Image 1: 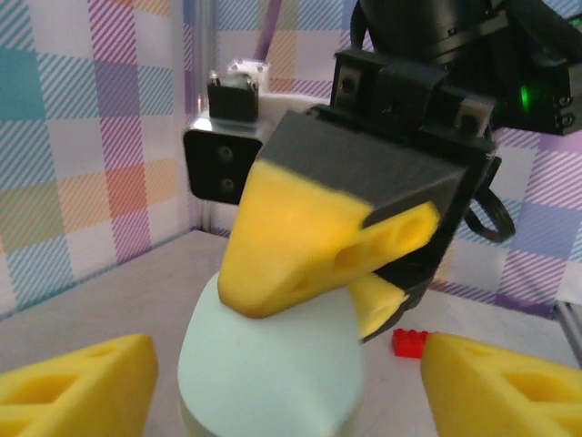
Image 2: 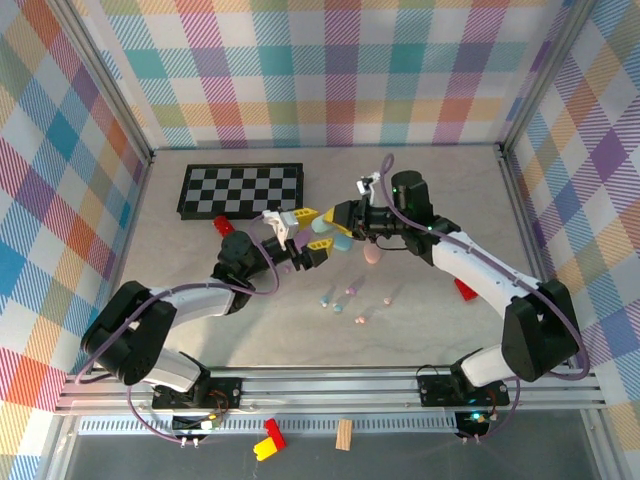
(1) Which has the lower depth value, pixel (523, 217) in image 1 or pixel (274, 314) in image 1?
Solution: pixel (274, 314) in image 1
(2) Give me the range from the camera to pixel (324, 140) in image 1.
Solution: ~10.2 cm
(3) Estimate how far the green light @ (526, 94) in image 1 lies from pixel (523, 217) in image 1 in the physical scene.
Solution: ~51.7 cm
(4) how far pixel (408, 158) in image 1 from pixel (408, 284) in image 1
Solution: ~5.4 cm
